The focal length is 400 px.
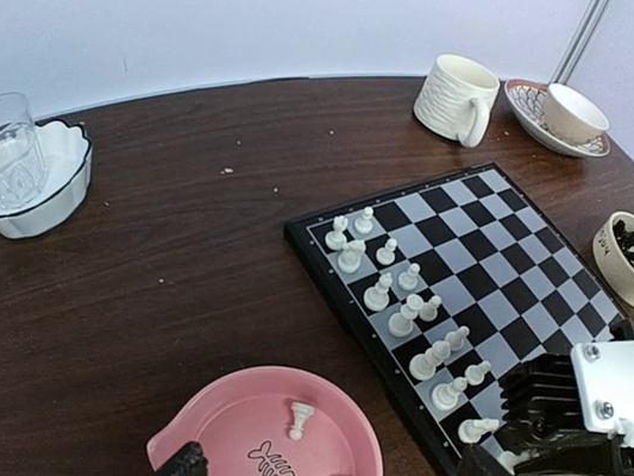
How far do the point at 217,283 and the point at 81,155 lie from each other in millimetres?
198

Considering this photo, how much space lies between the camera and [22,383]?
0.760 feet

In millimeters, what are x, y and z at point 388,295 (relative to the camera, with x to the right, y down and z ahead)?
(55, 44, 302)

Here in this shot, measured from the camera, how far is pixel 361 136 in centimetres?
47.2

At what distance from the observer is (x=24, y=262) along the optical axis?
29.6cm

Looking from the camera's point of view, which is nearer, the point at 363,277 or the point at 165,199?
the point at 363,277

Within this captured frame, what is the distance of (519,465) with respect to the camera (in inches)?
7.89

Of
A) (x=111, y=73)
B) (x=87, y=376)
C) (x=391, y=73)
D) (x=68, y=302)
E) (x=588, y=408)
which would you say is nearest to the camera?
(x=588, y=408)

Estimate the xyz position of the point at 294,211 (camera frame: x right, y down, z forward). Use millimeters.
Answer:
(-21, -25, 377)

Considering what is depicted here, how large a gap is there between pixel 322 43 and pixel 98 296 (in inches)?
18.11

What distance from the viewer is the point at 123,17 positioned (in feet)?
1.337

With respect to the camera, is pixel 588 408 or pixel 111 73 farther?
pixel 111 73

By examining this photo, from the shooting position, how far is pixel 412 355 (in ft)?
0.918

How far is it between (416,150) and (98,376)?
41.3 centimetres

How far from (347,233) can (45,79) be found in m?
0.439

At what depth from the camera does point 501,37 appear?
0.641 meters

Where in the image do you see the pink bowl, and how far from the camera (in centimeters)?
(224,437), 23.0 centimeters

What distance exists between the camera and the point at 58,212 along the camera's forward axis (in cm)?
31.5
